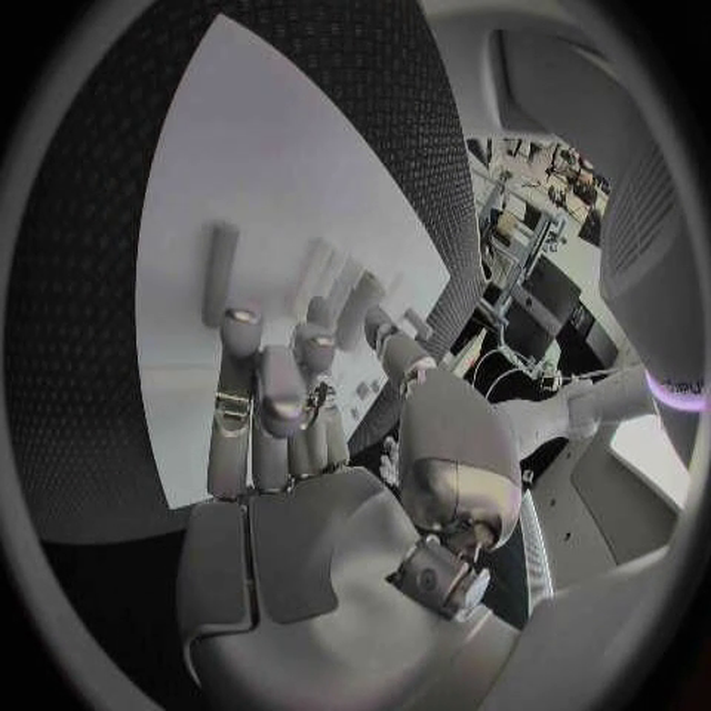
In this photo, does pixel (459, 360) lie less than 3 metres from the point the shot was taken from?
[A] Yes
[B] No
[A] Yes
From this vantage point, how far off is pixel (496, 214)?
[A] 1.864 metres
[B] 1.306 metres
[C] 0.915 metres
[C] 0.915 metres
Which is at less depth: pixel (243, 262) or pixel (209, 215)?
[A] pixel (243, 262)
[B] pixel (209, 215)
[B] pixel (209, 215)
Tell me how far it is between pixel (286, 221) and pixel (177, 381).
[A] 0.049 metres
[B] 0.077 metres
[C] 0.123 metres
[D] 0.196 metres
[C] 0.123 metres
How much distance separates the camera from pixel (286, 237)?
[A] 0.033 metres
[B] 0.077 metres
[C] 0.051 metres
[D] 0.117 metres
[D] 0.117 metres
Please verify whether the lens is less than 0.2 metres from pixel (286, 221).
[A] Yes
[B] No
[A] Yes
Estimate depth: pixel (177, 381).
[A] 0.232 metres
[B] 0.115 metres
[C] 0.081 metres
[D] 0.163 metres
[B] 0.115 metres
